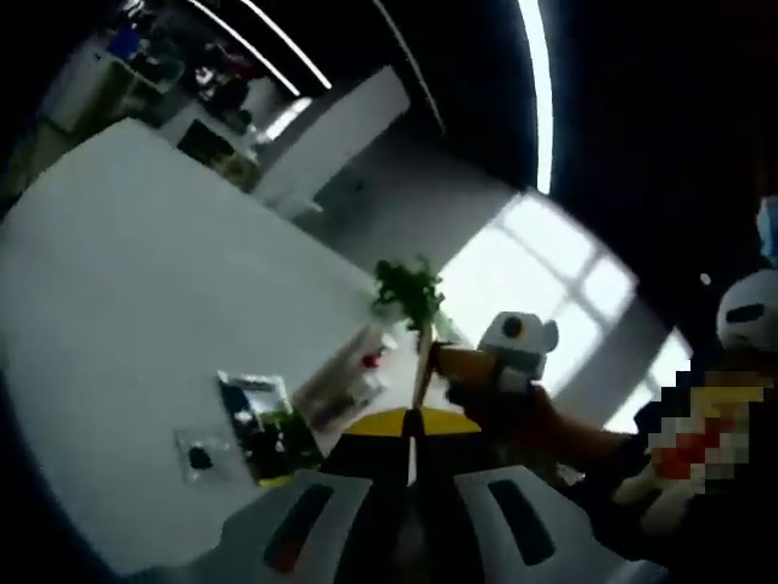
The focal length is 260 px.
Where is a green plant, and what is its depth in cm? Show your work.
Location: (409, 286)
Opposite edges: (404, 262), (412, 330)
Size in pixels = sqrt((412 - 404)^2 + (330 - 262)^2) = 68 px
Real size ≈ 32.9 cm
Distance from the camera = focal length * real size / size in pixels = 260 * 32.9 / 68 = 125.8 cm
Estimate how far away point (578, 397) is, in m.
1.912
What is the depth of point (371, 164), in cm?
354.4
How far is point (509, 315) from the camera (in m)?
0.263
